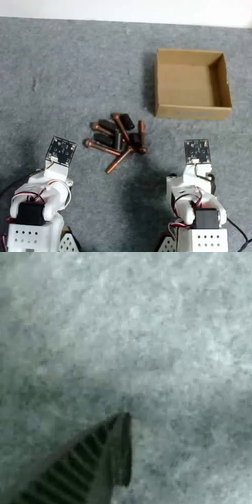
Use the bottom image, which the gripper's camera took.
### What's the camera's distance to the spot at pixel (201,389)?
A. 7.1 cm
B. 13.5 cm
B.

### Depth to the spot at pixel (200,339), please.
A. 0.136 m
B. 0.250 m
A.

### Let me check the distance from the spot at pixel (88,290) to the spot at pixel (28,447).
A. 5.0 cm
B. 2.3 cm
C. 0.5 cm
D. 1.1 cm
A.

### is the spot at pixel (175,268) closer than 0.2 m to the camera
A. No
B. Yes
B.

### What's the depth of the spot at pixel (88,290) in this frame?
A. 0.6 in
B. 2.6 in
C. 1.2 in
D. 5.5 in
D.

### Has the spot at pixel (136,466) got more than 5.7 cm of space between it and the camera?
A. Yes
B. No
A.

